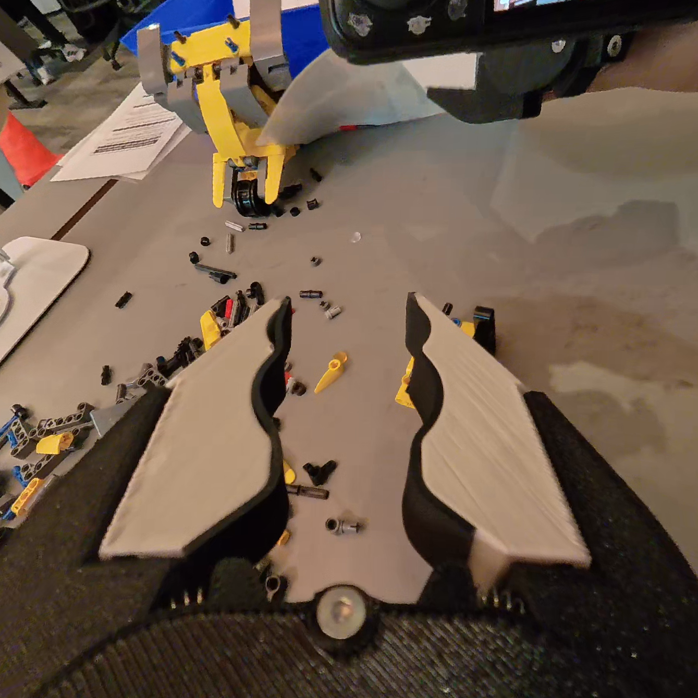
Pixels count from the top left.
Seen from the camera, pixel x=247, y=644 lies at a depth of 4.9cm.
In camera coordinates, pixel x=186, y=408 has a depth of 8.9cm.
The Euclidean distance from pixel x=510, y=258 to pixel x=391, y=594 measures 19.8cm.
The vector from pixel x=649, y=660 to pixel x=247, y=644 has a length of 4.9cm.
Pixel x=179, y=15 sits 46.8cm from the camera.
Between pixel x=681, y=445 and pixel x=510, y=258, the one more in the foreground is pixel x=681, y=445.
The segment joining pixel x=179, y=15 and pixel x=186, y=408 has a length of 56.3cm.
